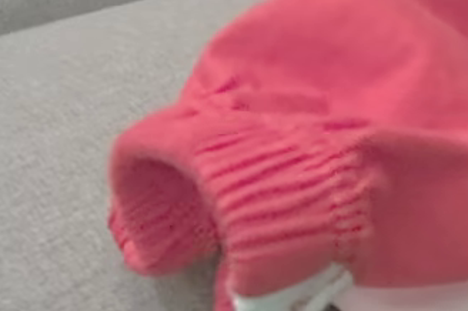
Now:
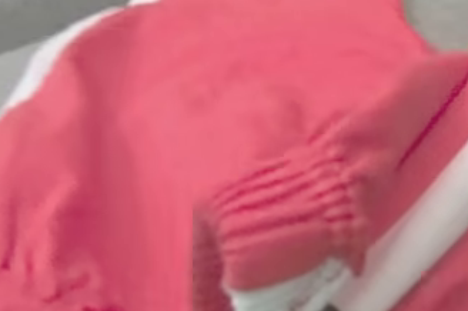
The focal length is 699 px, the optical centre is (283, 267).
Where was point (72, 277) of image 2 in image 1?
moved
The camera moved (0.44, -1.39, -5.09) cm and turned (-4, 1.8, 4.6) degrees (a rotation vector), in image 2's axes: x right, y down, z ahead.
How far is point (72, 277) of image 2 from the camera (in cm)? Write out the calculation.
In image 1: it moved, so can't triangulate
Depth by eye ≈ 18.9 cm
